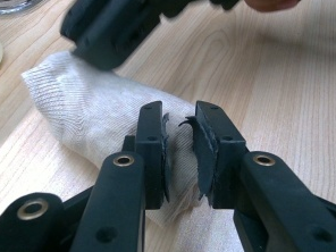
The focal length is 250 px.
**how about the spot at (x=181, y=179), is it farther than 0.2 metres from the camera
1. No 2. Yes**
1

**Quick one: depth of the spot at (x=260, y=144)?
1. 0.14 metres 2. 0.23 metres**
1

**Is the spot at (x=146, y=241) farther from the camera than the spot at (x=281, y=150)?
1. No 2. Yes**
1

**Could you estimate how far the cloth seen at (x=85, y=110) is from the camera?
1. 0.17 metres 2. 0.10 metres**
2

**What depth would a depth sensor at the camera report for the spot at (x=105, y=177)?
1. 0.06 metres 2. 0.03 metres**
1

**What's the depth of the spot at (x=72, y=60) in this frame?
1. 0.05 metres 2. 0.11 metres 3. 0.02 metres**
2

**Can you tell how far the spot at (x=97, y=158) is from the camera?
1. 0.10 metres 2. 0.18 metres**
1

